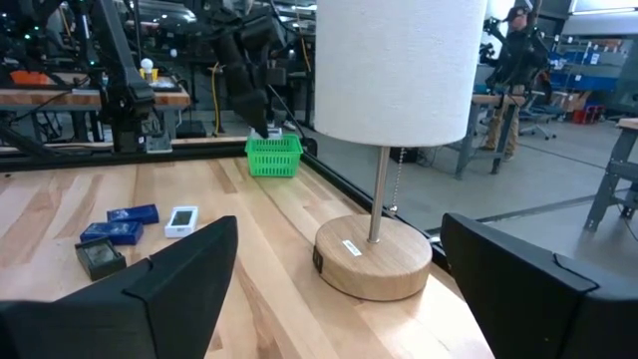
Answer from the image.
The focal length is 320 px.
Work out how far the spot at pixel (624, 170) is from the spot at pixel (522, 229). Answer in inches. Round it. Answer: That's roughly 28 in.
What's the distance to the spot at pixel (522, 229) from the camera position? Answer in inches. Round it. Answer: Approximately 93 in.
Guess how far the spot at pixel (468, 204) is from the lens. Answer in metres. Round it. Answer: 2.71 m, roughly.
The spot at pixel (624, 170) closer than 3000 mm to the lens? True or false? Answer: True.
